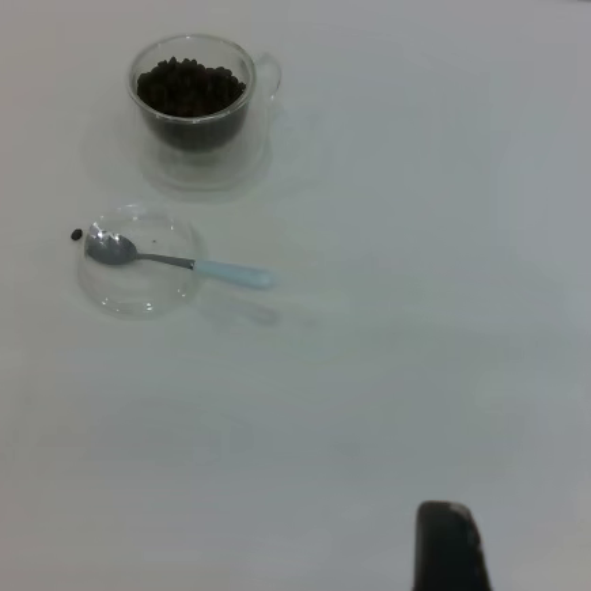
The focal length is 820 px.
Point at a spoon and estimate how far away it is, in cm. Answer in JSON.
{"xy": [109, 247], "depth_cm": 56.3}
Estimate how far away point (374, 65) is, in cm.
68.4
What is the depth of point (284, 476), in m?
0.492
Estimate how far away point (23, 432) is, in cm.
50.0
